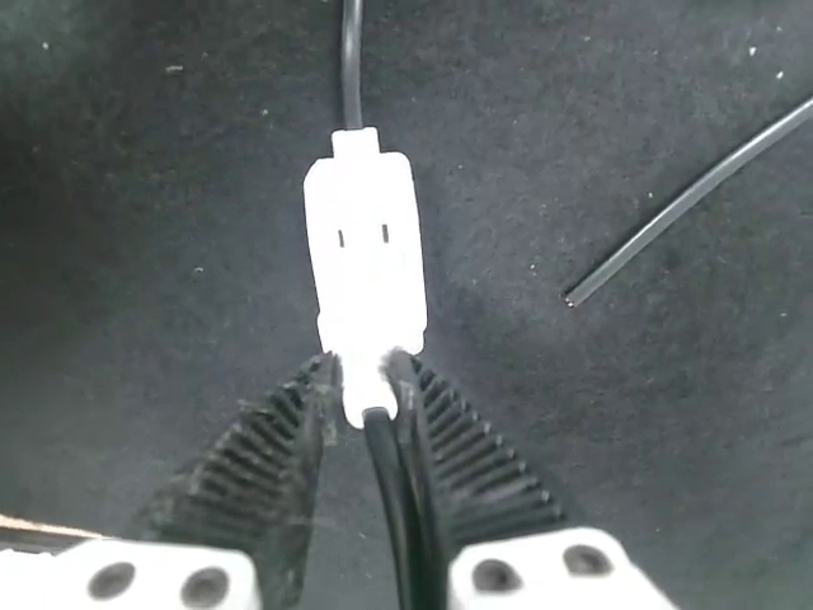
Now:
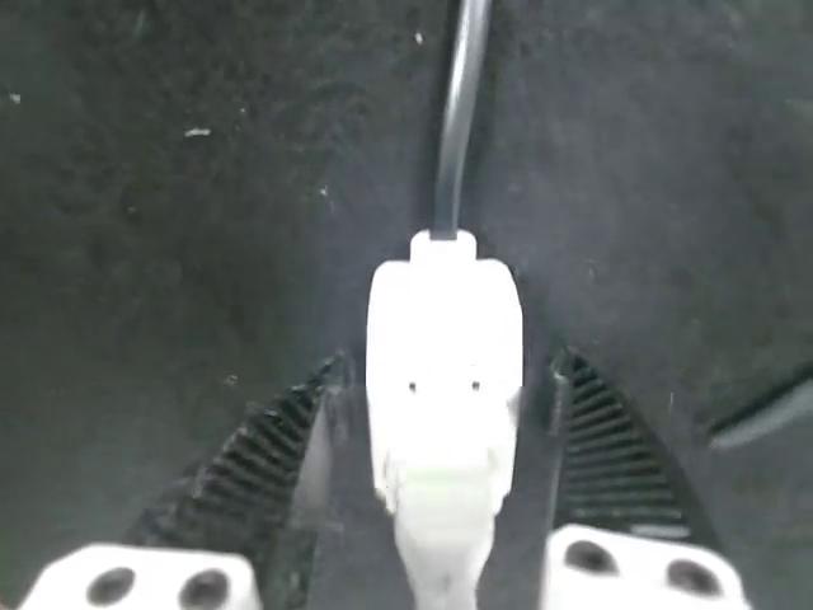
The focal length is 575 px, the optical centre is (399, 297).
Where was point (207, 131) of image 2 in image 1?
[180, 69]
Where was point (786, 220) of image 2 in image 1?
[587, 119]
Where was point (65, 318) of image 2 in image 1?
[70, 225]
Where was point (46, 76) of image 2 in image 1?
[65, 33]
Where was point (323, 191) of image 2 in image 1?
[265, 111]
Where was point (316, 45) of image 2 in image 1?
[255, 3]
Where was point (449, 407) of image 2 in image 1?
[360, 253]
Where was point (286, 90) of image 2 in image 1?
[235, 36]
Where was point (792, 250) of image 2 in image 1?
[595, 142]
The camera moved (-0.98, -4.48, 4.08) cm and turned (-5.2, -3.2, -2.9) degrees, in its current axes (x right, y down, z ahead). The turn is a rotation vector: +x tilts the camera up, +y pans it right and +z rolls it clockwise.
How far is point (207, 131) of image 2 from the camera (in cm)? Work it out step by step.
Match in image 1: (180, 69)
Lens distortion: small
Corrected for the turn = (180, 69) rotated by (5.2, 3.2, 2.9) degrees = (221, 1)
Parallax in y = 1 − 131 = -130 px
Pixels from centre = 1 − 297 = -296 px
Depth = (focal length × move down − pixels from centre × move ahead) ÷ parallax = (575 × (-4.48) − (-296) × 4.08) ÷ (-130) = (-2576 − (-1207.68)) ÷ (-130) = -1368.32 ÷ (-130) = 10.5 cm
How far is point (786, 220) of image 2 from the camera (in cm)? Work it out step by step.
Match in image 1: (587, 119)
Lens distortion: small
Corrected for the turn = (587, 119) rotated by (5.2, 3.2, 2.9) degrees = (641, 67)
Parallax in y = 67 − 220 = -153 px
Pixels from centre = 67 − 297 = -230 px
Depth = (focal length × move down − pixels from centre × move ahead) ÷ parallax = (575 × (-4.48) − (-230) × 4.08) ÷ (-153) = (-2576 − (-938.4)) ÷ (-153) = -1637.6 ÷ (-153) = 10.7 cm
